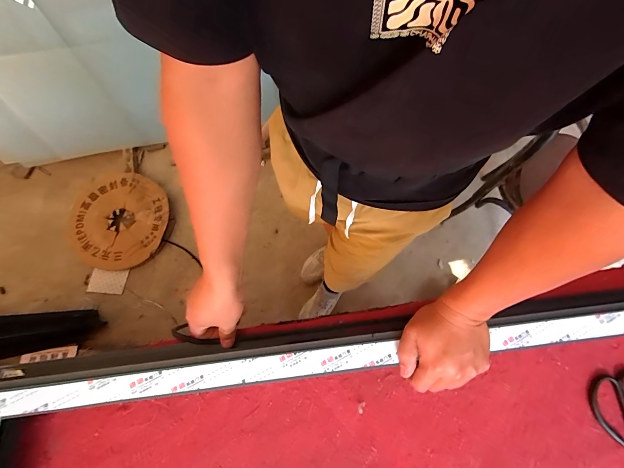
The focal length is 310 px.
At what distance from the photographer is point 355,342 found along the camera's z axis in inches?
18.38

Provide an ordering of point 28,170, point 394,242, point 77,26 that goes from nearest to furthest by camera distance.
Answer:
point 394,242 → point 77,26 → point 28,170

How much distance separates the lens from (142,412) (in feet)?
1.594

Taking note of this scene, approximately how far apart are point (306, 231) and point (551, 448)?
3.728ft

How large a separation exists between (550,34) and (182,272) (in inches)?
59.15

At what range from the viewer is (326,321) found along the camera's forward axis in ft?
1.789

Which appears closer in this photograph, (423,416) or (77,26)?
(423,416)

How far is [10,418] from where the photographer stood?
1.428 feet

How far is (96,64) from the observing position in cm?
135.2

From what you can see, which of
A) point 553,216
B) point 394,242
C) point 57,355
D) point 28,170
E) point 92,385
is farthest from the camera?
point 28,170

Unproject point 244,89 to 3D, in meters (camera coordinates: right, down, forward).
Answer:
(-0.072, -0.154, 0.333)

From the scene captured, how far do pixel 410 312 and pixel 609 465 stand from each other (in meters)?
0.360

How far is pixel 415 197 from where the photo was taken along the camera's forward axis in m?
0.529

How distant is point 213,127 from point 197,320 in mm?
286

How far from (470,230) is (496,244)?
1.182 meters

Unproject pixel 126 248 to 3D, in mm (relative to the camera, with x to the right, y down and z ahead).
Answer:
(-874, 71, 1473)

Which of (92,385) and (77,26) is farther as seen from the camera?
(77,26)

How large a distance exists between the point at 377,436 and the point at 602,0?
0.534m

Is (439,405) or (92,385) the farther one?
(439,405)

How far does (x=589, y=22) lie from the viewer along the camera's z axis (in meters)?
0.156

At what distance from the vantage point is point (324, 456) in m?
0.470

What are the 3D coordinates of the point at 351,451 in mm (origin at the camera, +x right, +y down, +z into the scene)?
(59, 329, 472)

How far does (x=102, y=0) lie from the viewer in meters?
1.280
